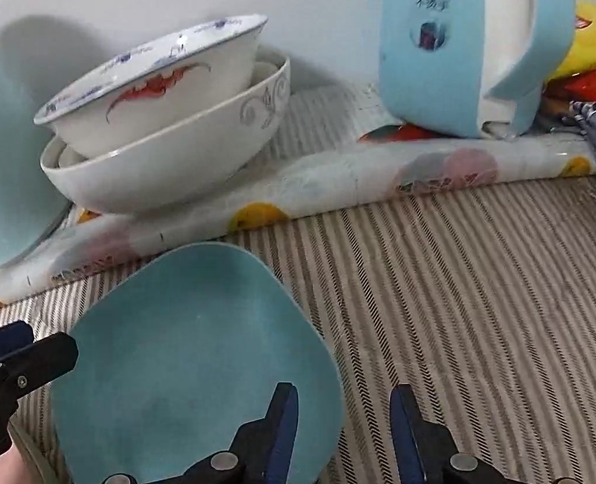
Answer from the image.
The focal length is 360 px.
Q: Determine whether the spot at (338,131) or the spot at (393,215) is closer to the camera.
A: The spot at (393,215)
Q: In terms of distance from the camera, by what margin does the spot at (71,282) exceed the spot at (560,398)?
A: About 9.8 cm
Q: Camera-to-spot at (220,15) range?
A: About 28.5 cm
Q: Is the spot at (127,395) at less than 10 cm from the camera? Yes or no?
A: No
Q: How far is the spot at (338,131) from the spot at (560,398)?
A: About 25.6 cm
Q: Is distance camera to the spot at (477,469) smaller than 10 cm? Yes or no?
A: Yes
